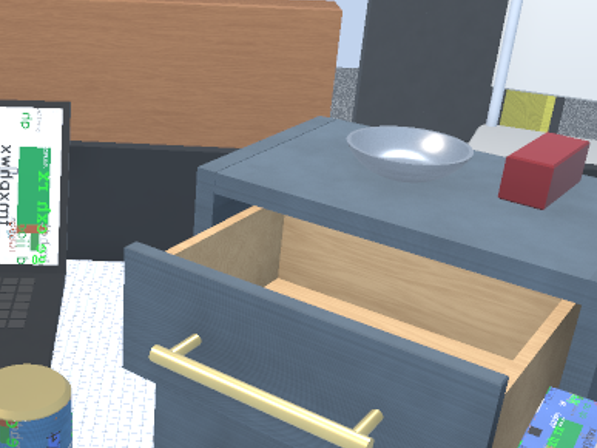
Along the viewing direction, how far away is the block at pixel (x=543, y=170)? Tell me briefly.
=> It's roughly 62.7 centimeters from the lens.
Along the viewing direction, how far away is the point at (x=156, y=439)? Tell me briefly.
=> It's roughly 65.7 centimeters from the lens.
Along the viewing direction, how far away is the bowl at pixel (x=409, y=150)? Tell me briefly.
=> It's roughly 71.1 centimeters from the lens.
